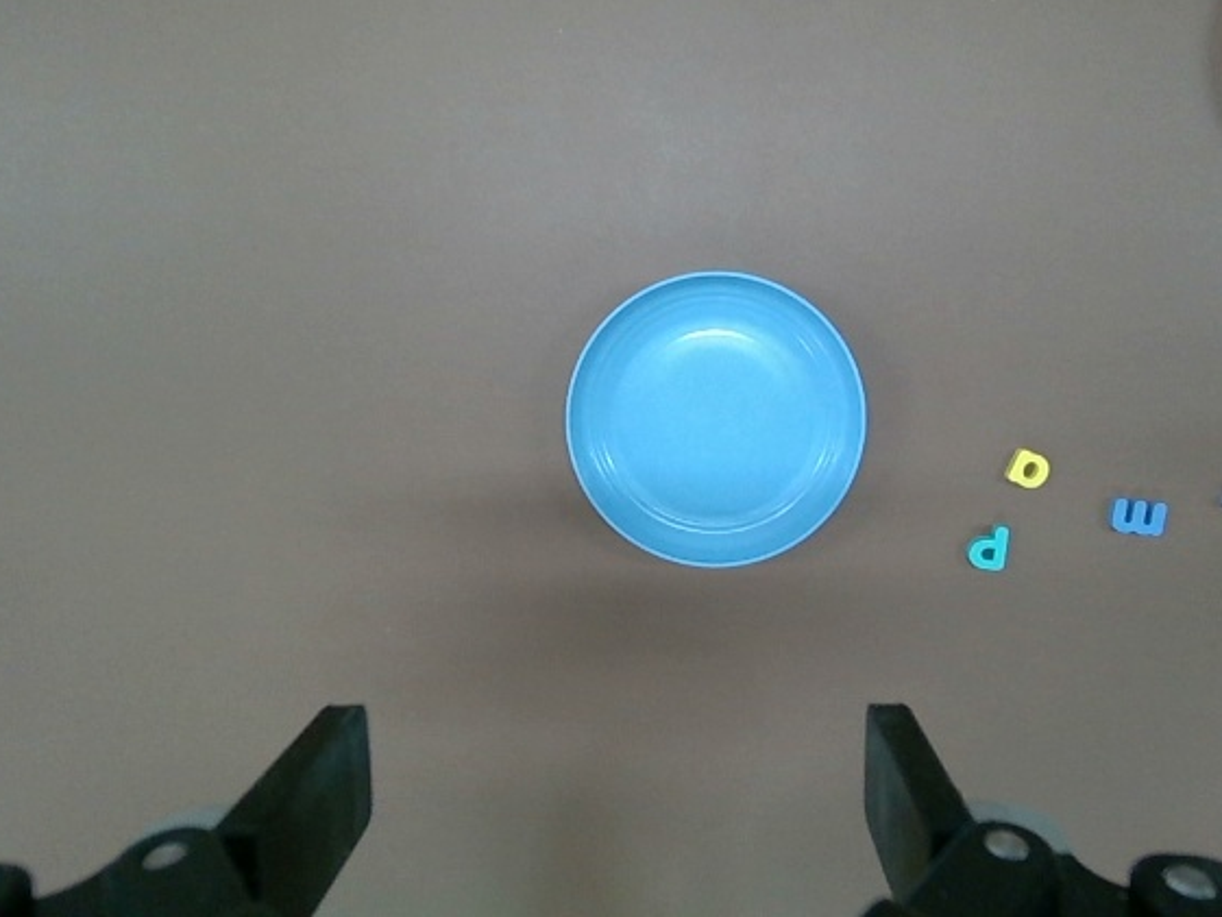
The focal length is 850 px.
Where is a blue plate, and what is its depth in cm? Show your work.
Pixel: (717, 395)
Edges: (567, 420), (865, 420)
Apparent size = 865 - 567 = 298 px
Physical size ≈ 19.6 cm
Depth = focal length × physical size / apparent size = 850 × 19.6 / 298 = 55.9 cm
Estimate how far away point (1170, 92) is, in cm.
55.1
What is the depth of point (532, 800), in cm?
61.9
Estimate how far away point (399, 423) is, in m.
0.584
